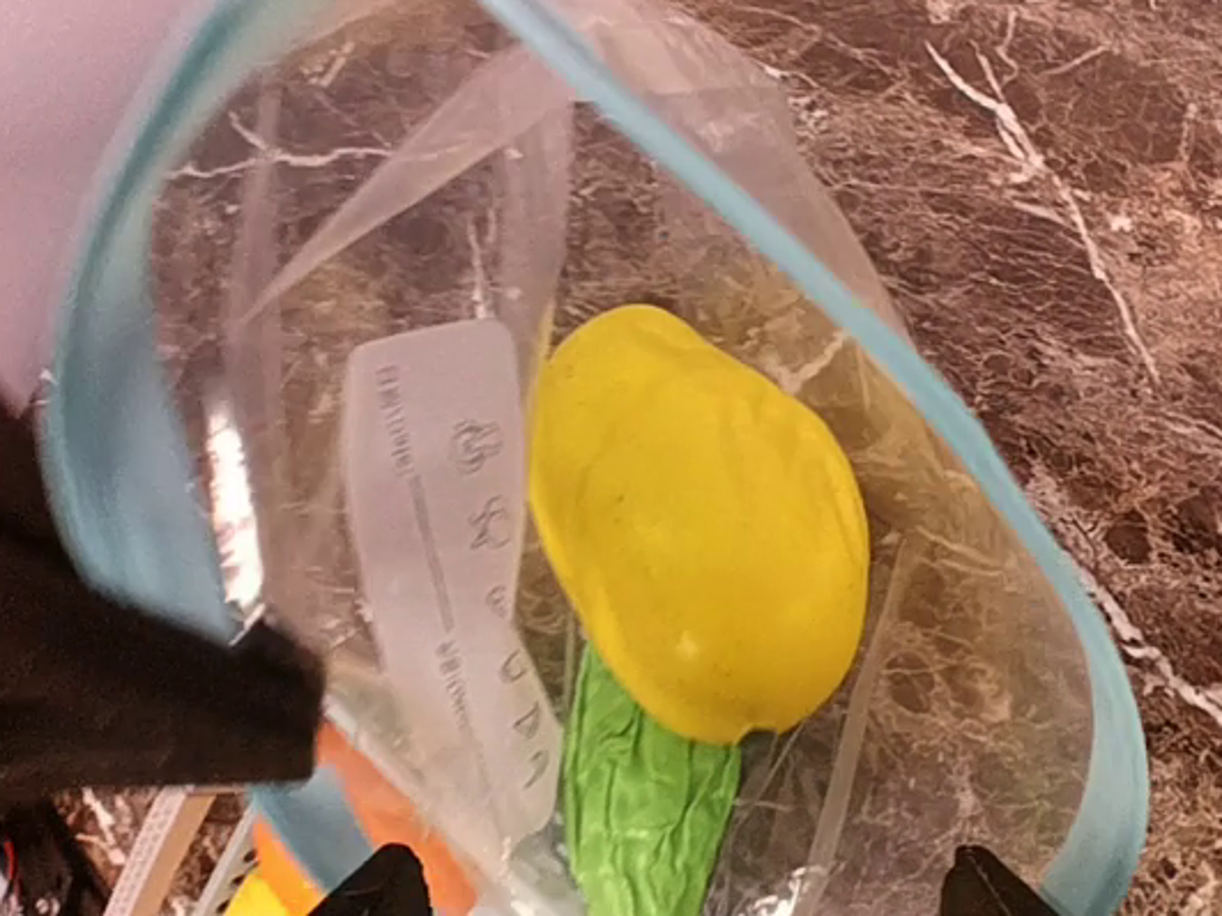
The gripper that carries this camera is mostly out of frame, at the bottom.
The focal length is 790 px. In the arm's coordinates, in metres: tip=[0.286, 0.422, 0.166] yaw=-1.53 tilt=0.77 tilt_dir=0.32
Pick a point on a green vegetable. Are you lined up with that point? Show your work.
Green vegetable: at (645, 792)
Where the gripper would land, going straight down: (813, 791)
Error right in the image ≈ -0.027 m
Error up in the image ≈ 0.008 m
Image right, in the arm's axes = (cos(yaw), sin(yaw)) = (cos(-1.53), sin(-1.53)) = (0.041, -0.999)
Image up, in the arm's axes = (-sin(yaw), cos(yaw)) = (0.999, 0.041)
Move = error right · image right + error up · image up = -0.027 · (0.041, -0.999) + 0.008 · (0.999, 0.041) = (0.007, 0.027) m
Goal = tip + move = (0.286, 0.422) + (0.007, 0.027) = (0.293, 0.449) m
Distance to move = √(0.007² + 0.027²) = 0.028 m
Lined up (within 0.02 m)? 0.028 ≥ 0.02, so no
